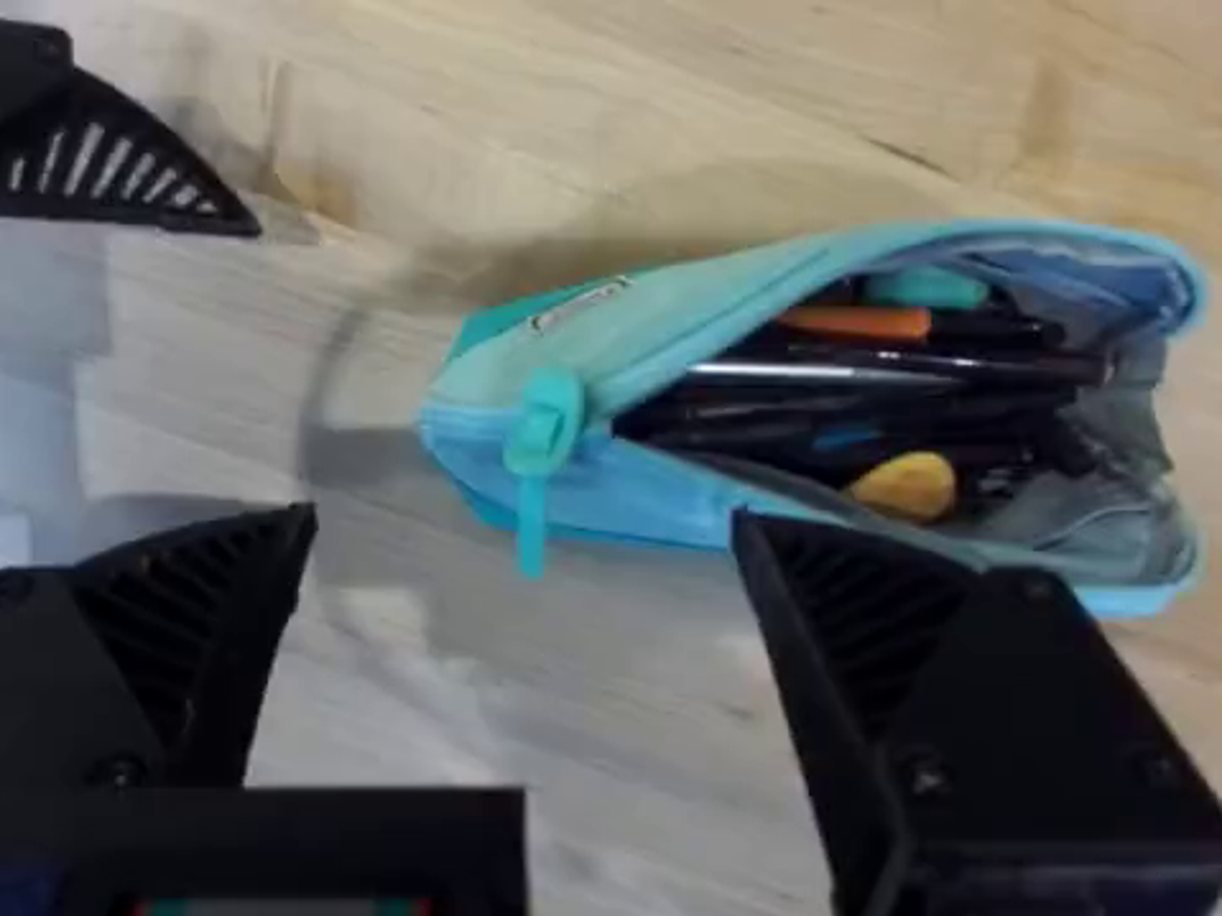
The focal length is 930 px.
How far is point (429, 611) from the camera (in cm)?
34.9
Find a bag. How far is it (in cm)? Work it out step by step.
Pixel: (572, 353)
Edge pixels: (443, 371), (1156, 424)
Size in the image = √((1156 − 443)² + (424 − 371)²) = 715 px
True size ≈ 22.2 cm
Depth = focal length × true size ÷ size in the image = 930 × 22.2 ÷ 715 = 28.9 cm
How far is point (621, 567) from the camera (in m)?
0.347
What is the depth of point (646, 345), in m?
0.246
